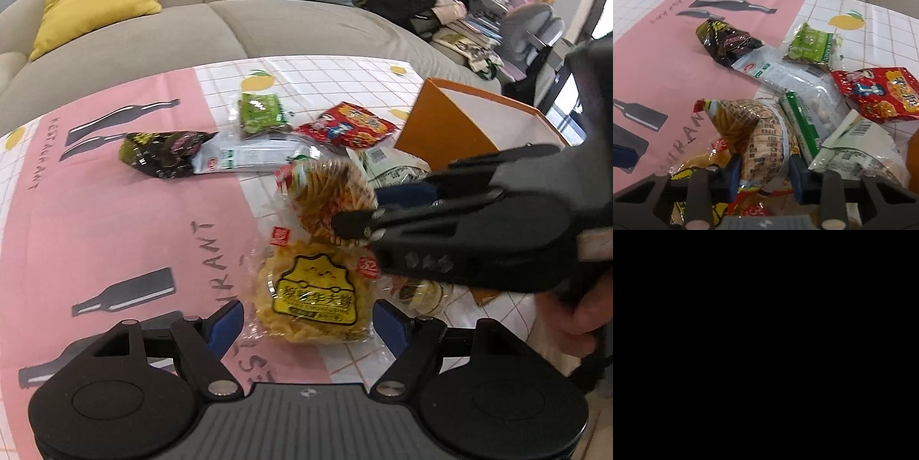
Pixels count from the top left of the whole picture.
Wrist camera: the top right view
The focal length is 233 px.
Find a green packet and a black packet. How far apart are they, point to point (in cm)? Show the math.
Green packet: pixel (810, 44), depth: about 26.6 cm
Black packet: pixel (726, 41), depth: about 28.1 cm
Gap across the image: about 10.2 cm
Depth gap = 28.1 - 26.6 = 1.5 cm
Distance = sqrt(gap across the image^2 + depth gap^2) = sqrt(10.2^2 + 1.5^2) = 10.3 cm
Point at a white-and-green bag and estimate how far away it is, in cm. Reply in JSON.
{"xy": [857, 146], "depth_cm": 15.9}
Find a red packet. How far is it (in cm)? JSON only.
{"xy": [884, 94], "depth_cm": 22.9}
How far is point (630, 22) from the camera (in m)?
0.39
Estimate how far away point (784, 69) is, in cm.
27.4
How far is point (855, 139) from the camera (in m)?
0.17
